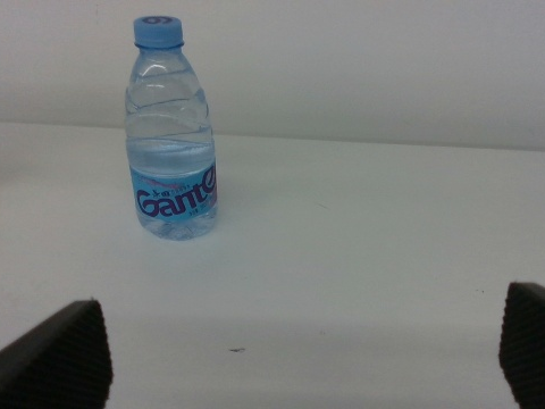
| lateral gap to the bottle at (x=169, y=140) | left 9 cm |
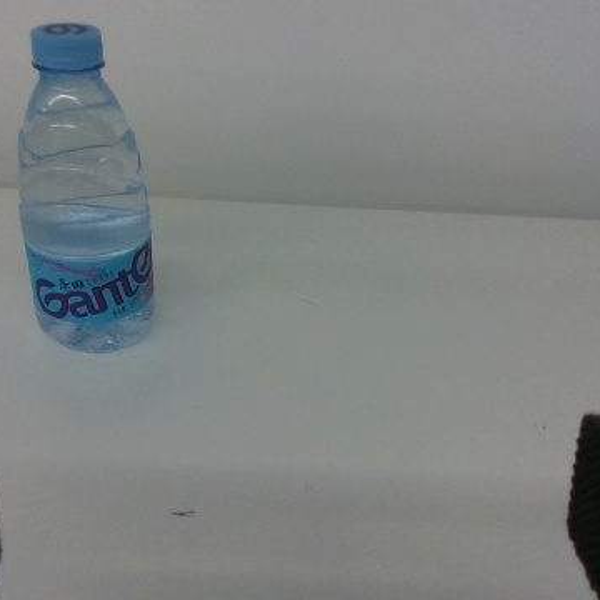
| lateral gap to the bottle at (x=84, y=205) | left 9 cm |
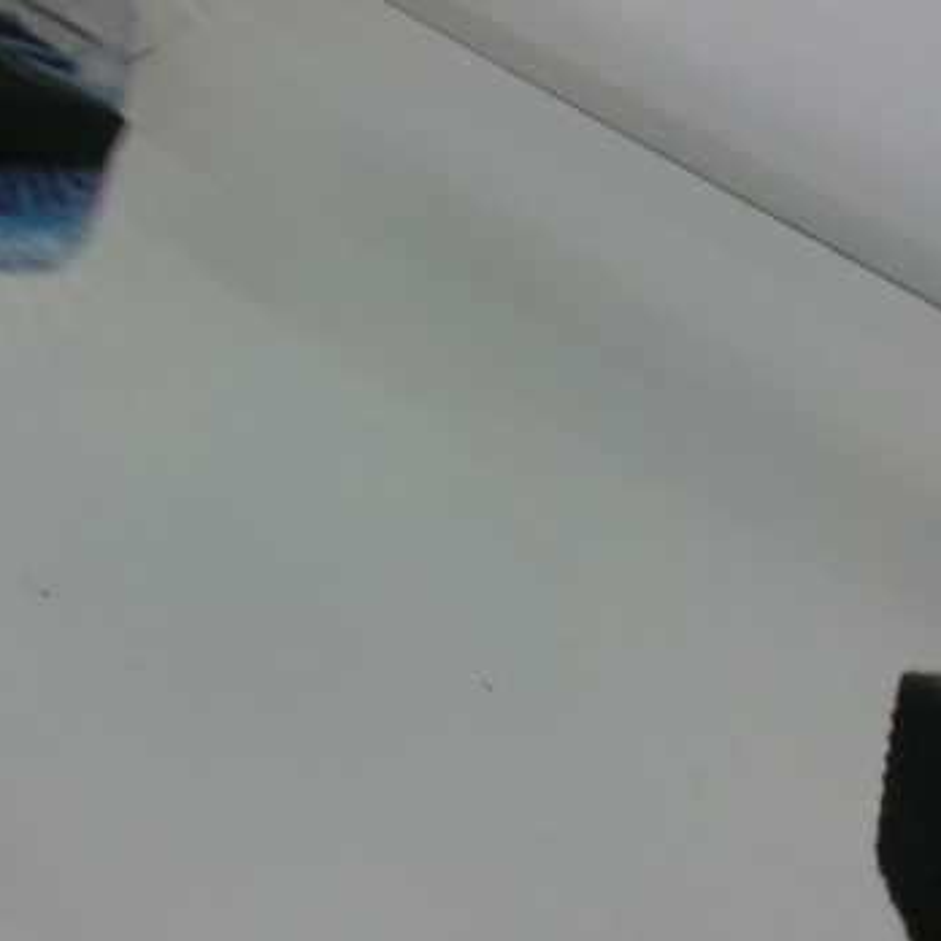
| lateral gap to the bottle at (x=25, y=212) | left 13 cm |
